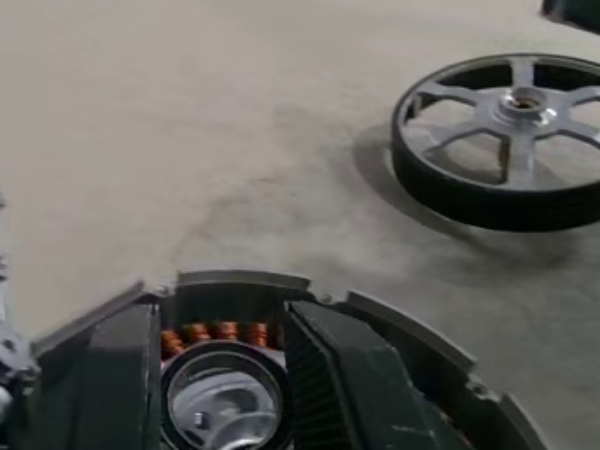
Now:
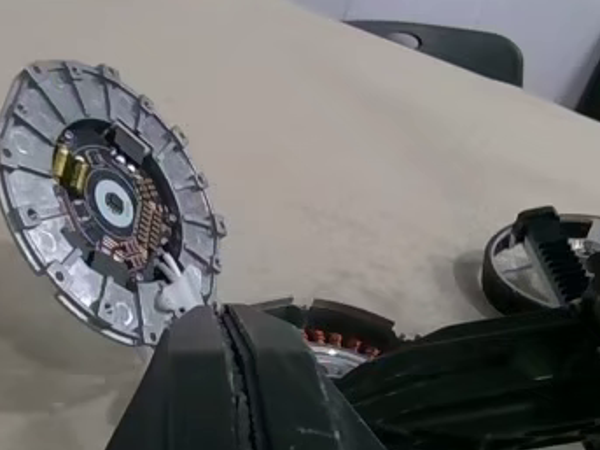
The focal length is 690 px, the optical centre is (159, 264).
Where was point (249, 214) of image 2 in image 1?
[63, 145]
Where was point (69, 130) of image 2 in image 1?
out of view
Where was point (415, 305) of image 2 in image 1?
[322, 224]
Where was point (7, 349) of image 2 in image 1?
out of view
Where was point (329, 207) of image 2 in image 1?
[174, 109]
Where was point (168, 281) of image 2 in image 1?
out of view
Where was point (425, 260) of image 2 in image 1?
[317, 154]
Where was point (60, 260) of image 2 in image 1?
out of view
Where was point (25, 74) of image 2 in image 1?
out of view
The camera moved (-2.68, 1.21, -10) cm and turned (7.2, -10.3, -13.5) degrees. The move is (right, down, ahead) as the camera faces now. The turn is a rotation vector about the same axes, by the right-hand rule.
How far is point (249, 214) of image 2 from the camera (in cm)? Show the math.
Same point in image 1: (63, 145)
Lens distortion: small
With the camera's turn undone = (63, 145) rotated by (-7.2, 10.3, 13.5) degrees = (207, 228)
Shift in x = 207 − 249 = -42 px
Pixels from centre = 207 − 159 = 48 px
Depth = (focal length × move right − pixels from centre × move ahead) / shift = (690 × (-2.68) − 48 × (-10)) / (-42) = (-1849.2 − (-480)) / (-42) = -1369.2 / (-42) = 32.6 cm
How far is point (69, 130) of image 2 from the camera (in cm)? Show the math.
Same point in image 1: out of view, so can't triangulate
Depth ≈ 20.3 cm
